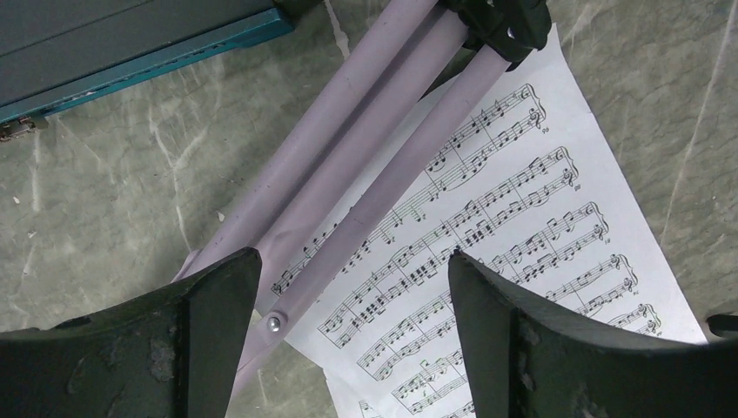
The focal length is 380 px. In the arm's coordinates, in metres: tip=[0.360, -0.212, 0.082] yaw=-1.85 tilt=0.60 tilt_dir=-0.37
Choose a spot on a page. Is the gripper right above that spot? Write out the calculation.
Page: at (519, 198)
Spot straight below the gripper: (351, 236)
Gap right in the picture ≈ 0.097 m
Gap up in the picture ≈ 0.006 m
Picture right, in the arm's axes = (cos(yaw), sin(yaw)) = (cos(-1.85), sin(-1.85)) = (-0.276, -0.961)
Picture up, in the arm's axes = (-sin(yaw), cos(yaw)) = (0.961, -0.276)
Move = gap right × picture right + gap up × picture up = 0.097 × (-0.276, -0.961) + 0.006 × (0.961, -0.276) = (-0.021, -0.095) m
New position = tip + move = (0.360, -0.212) + (-0.021, -0.095) = (0.339, -0.307) m
Distance to move = √((-0.021)² + (-0.095)²) = 0.097 m
Lined up (within 0.02 m)? 0.097 ≥ 0.02, so no
